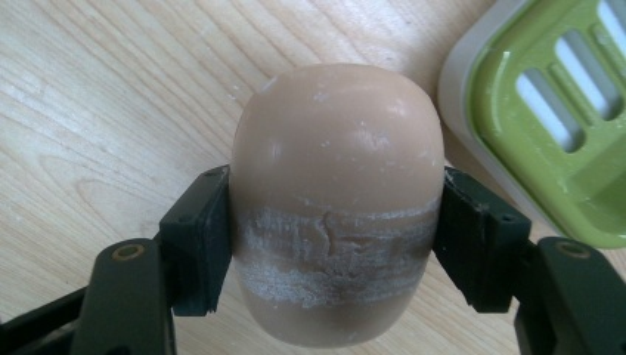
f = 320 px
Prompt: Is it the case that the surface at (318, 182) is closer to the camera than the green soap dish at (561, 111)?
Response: yes

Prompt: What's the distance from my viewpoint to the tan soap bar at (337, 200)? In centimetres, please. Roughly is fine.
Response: 7 centimetres

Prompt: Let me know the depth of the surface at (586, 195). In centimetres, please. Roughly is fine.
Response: 13 centimetres

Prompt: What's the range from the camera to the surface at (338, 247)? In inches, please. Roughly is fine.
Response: 3 inches

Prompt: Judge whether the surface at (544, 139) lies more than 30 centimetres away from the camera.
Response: no

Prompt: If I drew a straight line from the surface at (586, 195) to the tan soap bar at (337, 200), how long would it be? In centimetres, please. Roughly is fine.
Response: 12 centimetres

